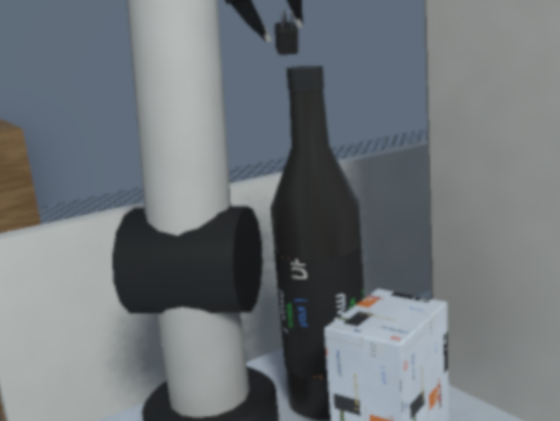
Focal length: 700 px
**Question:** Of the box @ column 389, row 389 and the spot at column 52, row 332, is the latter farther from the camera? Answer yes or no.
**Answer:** yes

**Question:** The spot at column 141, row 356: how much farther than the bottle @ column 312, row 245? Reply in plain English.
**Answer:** Something like 297 mm.

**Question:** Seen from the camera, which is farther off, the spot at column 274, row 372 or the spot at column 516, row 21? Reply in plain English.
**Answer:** The more distant is the spot at column 274, row 372.

